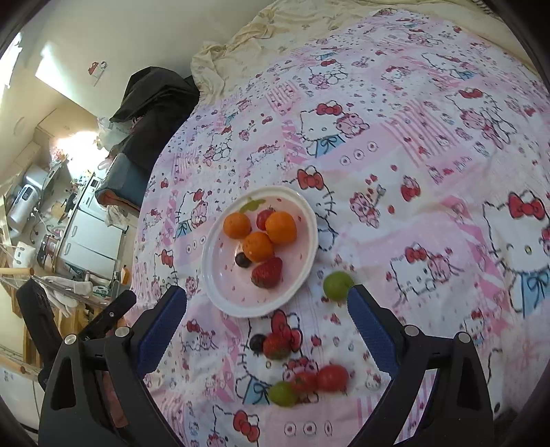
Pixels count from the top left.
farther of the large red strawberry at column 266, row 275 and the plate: the plate
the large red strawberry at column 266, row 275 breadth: 0.04 m
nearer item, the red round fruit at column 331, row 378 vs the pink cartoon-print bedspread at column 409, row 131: the red round fruit
